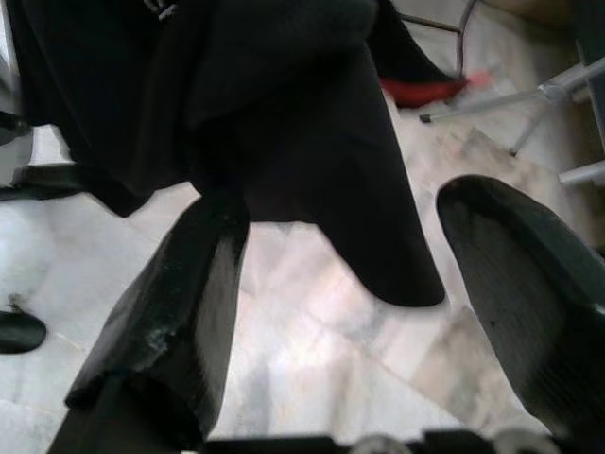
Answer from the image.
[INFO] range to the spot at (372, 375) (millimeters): 870
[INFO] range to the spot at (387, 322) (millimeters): 923
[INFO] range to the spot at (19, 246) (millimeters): 651
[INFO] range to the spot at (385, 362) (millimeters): 889
